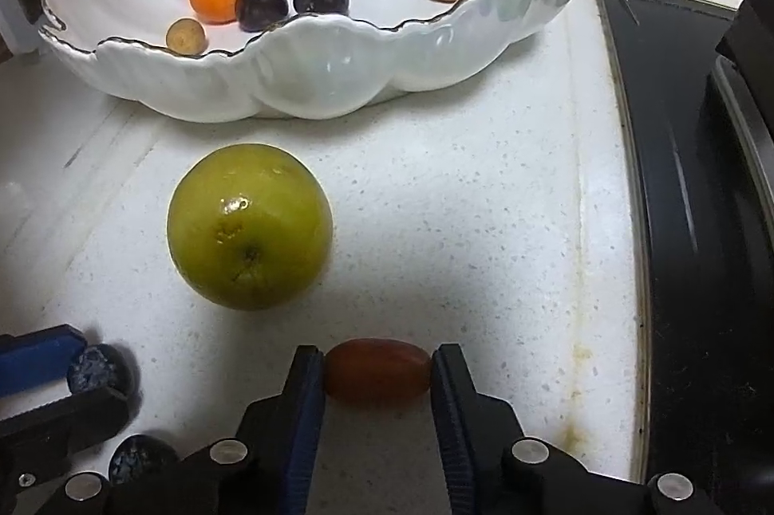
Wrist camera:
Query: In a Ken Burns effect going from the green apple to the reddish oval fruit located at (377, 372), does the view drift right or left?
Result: Right
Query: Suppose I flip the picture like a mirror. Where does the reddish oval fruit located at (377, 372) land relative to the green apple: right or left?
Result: Left
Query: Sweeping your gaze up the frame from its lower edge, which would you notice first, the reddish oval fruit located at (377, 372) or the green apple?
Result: The reddish oval fruit
